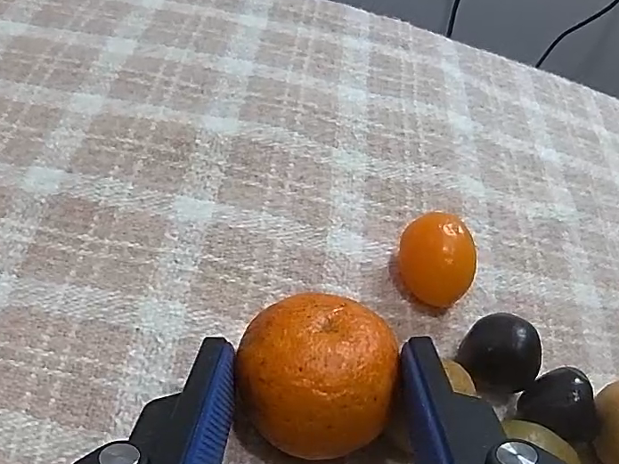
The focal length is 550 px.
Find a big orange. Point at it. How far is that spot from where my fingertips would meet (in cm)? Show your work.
Where the fingertips would meet: pixel (317, 354), depth ≈ 13.1 cm
Big orange: pixel (316, 361), depth ≈ 10.8 cm
Forward = object depth - fingertip depth = 10.8 - 13.1 = -2.3 cm
Right of the fingertips ≈ 0.0 cm
Down from the fingertips ≈ -0.4 cm
Distance = √(forward² + right² + down²) = √((-2.3)² + 0.0² + (-0.4)²) = 2.3 cm
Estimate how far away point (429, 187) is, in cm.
19.9
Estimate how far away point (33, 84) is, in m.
0.175
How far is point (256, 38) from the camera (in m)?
0.230
